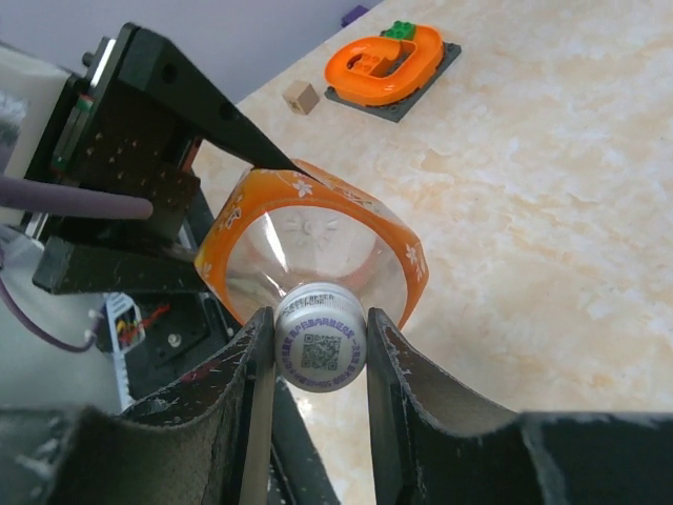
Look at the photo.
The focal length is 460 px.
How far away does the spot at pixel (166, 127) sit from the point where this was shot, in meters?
0.20 meters
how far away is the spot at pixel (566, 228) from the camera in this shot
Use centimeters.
39 centimeters
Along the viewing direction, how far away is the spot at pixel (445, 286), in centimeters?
40 centimeters
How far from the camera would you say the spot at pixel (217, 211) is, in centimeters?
57 centimeters
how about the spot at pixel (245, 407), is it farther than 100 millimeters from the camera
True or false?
false
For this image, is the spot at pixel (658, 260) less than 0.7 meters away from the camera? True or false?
true
